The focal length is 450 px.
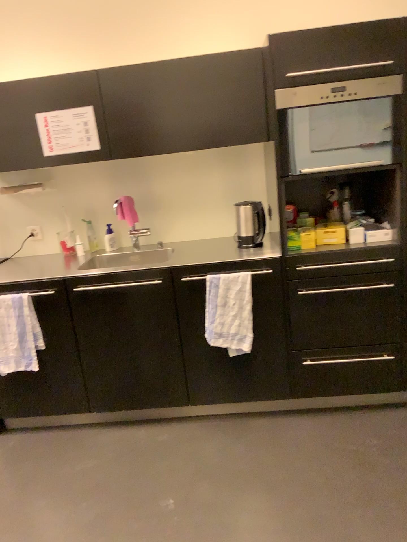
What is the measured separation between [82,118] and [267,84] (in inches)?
37.8

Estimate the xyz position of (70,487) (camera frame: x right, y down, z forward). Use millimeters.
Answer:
(-607, 1016, 2057)

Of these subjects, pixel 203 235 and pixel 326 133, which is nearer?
pixel 326 133

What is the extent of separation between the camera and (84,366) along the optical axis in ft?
7.94

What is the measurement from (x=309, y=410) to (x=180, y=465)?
762 mm

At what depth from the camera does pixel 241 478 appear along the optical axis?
6.55ft

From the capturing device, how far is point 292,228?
2.47m

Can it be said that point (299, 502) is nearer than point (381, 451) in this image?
Yes

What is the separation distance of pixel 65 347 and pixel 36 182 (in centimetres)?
107

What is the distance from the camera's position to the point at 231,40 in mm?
2494

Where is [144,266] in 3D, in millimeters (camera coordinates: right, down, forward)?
(-299, 9, 2305)

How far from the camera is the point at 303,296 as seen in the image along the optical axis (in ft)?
7.34

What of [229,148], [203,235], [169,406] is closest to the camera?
[169,406]

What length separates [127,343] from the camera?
2361 mm

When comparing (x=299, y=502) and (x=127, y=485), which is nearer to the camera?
(x=299, y=502)

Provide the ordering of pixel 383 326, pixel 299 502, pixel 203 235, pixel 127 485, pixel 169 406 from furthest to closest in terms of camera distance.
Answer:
1. pixel 203 235
2. pixel 169 406
3. pixel 383 326
4. pixel 127 485
5. pixel 299 502

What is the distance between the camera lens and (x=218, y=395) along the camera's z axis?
2.43m

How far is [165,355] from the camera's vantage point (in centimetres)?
237

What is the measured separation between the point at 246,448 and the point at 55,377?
1.09 meters

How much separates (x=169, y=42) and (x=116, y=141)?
68 centimetres

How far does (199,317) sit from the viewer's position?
2.30m

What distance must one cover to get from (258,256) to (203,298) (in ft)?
1.16

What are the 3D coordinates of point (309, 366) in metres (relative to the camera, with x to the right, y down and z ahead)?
(0.55, 0.52, 2.32)
